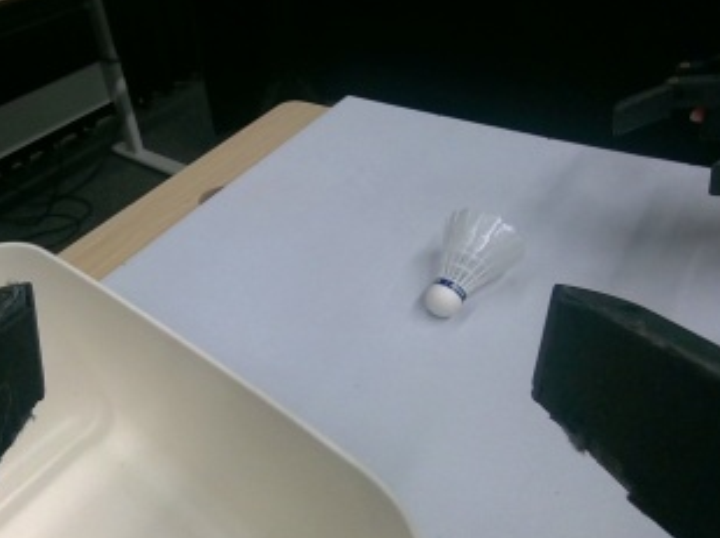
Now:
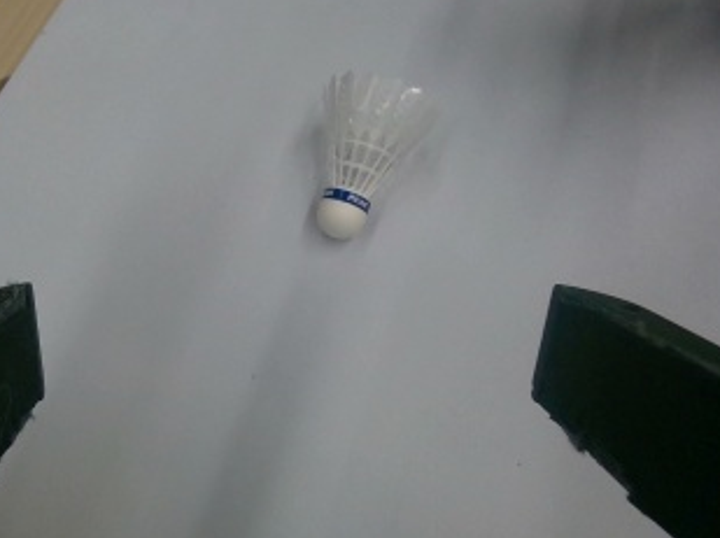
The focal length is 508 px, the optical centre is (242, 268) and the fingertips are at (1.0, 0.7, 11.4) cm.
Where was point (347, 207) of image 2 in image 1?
[450, 293]
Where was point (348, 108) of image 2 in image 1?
[461, 229]
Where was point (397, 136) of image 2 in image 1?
[493, 253]
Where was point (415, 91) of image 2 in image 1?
[510, 229]
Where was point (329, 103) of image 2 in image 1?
[448, 228]
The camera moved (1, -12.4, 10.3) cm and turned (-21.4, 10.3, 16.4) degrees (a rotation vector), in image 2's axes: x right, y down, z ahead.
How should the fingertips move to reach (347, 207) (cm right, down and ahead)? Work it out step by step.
Match in image 1: (450, 293)
Lens distortion: small
Corrected for the turn = (450, 293) rotated by (21.4, -10.3, -16.4) degrees = (332, 54)
Parallax in y = 54 - 207 = -153 px
Pixels from centre = 54 - 268 = -214 px
Depth = (focal length * move down - pixels from centre * move ahead) / parallax = (508 * (-12.4) - (-214) * 10.3) / (-153) = (-6299.2 - (-2204.2)) / (-153) = -4095 / (-153) = 26.8 cm
Right of the camera = (x - centre x) * depth / focal length = (347 - 242) * 26.8 / 508 = 5.5 cm
Down from the camera = (y - centre y) * depth / focal length = (207 - 268) * 26.8 / 508 = -3.2 cm
Offset = (right, down, depth) - fingertips = (5.5, -3.2, 26.8) - (1.0, 0.7, 11.4) = (4.5, -3.9, 15.4) cm
Would the fingertips close on that exact spot? no
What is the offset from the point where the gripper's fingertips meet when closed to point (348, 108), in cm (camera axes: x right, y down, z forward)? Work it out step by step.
Match in image 1: (461, 229)
Lens distortion: small
Corrected for the turn = (461, 229) rotated by (21.4, -10.3, -16.4) degrees = (331, -21)
Parallax in y = -21 - 108 = -129 px
Pixels from centre = -21 - 268 = -289 px
Depth = (focal length * move down - pixels from centre * move ahead) / parallax = (508 * (-12.4) - (-289) * 10.3) / (-129) = (-6299.2 - (-2976.7)) / (-129) = -3322.5 / (-129) = 25.8 cm
Right of the camera = (x - centre x) * depth / focal length = (348 - 242) * 25.8 / 508 = 5.4 cm
Down from the camera = (y - centre y) * depth / focal length = (108 - 268) * 25.8 / 508 = -8.1 cm
Offset = (right, down, depth) - fingertips = (5.4, -8.1, 25.8) - (1.0, 0.7, 11.4) = (4.4, -8.8, 14.4) cm
Would the fingertips close on that exact spot? no
